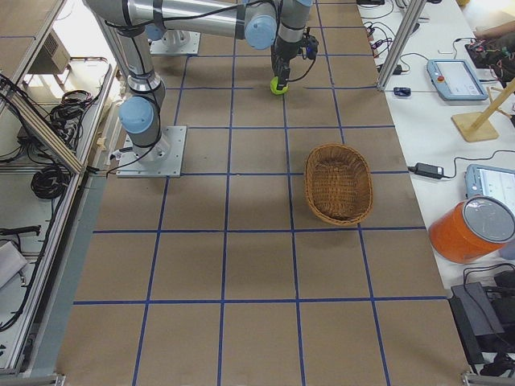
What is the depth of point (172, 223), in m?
1.081
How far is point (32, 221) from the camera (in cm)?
179.7
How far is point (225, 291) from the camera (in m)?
0.963
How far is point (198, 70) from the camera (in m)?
1.494
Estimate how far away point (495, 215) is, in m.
0.941
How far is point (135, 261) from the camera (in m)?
1.012
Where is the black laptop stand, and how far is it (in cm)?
(484, 322), 89.9 cm
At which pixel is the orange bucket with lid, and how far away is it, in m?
(471, 229), 0.925 m
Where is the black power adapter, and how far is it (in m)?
(419, 169), 1.257 m
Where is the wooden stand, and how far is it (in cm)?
(476, 126), 136.3 cm
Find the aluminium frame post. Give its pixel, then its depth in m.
(406, 26), 1.134 m
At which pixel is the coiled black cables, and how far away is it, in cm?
(47, 182), 198.4 cm
